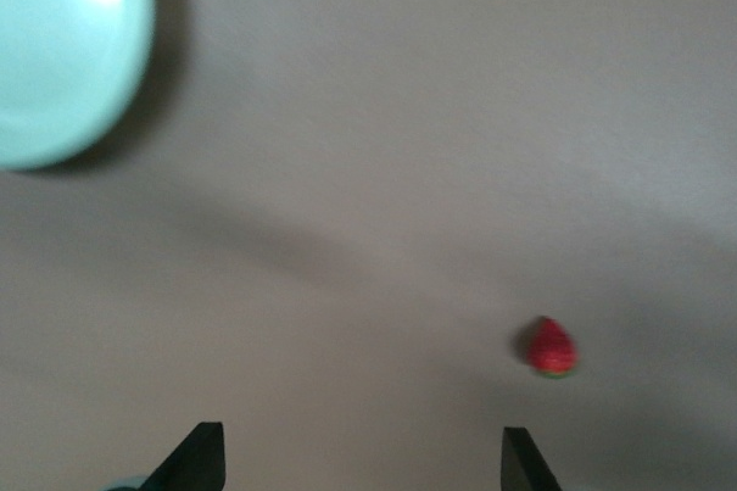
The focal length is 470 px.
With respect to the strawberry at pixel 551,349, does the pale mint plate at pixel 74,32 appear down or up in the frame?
up

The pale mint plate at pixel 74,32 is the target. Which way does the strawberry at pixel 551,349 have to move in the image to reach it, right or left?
left

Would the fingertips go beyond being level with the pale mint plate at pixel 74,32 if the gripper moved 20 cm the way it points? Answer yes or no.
yes

